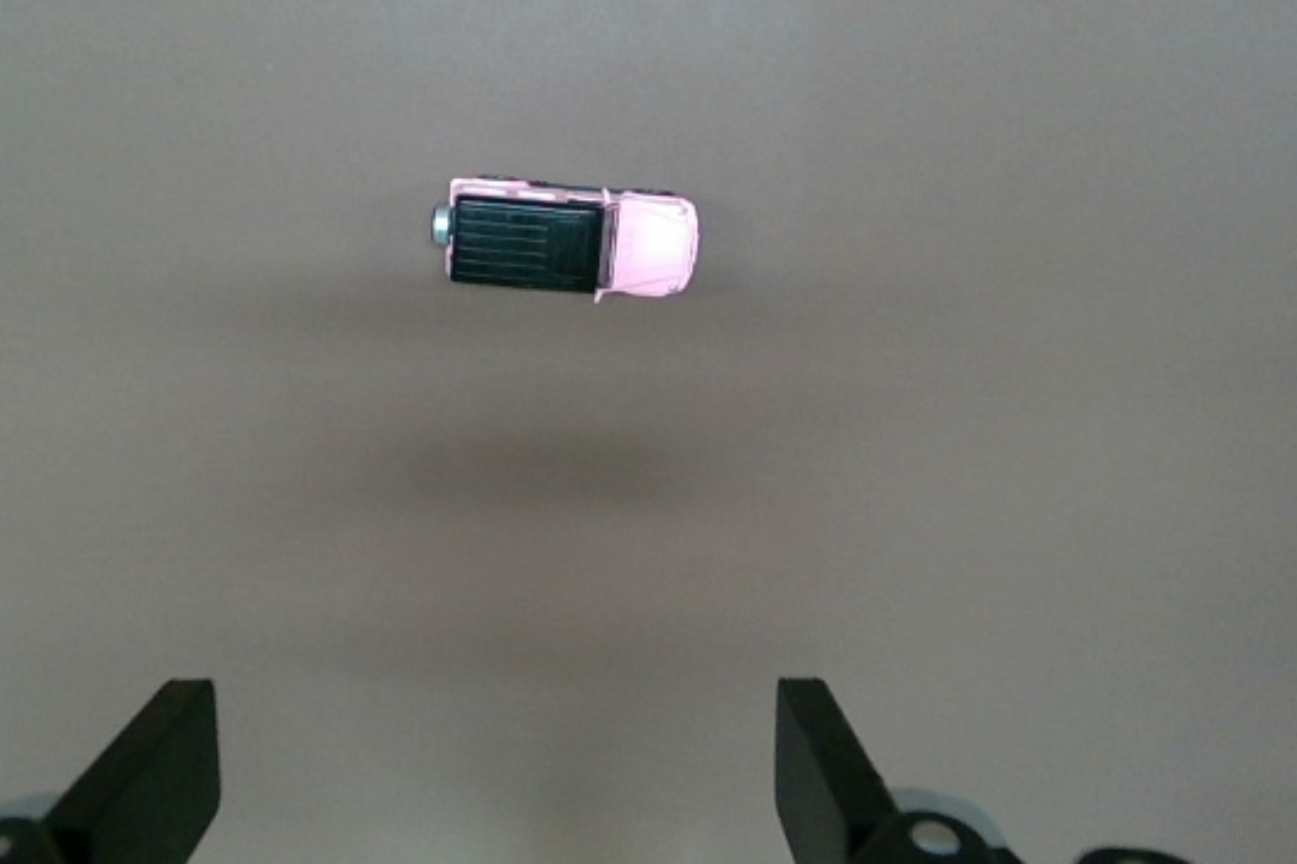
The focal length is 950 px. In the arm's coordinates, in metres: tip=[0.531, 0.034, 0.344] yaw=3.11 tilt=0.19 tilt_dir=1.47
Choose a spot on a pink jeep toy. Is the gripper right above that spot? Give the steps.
Pink jeep toy: pixel (573, 243)
Where the gripper would land: (543, 292)
Gap right in the picture ~ 0.015 m
Gap up in the picture ~ 0.024 m
Picture right, in the arm's axes = (cos(yaw), sin(yaw)) = (cos(3.11), sin(3.11)) = (-1.000, 0.032)
Picture up, in the arm's axes = (-sin(yaw), cos(yaw)) = (-0.032, -1.000)
Move = gap right * picture right + gap up * picture up = 0.015 * (-1.000, 0.032) + 0.024 * (-0.032, -1.000) = (-0.016, -0.024) m
New position = tip + move = (0.531, 0.034) + (-0.016, -0.024) = (0.515, 0.010) m
Length of the move = sqrt((-0.016)**2 + (-0.024)**2) = 0.029 m
Lined up (within 0.02 m)? 0.029 >= 0.02, so no
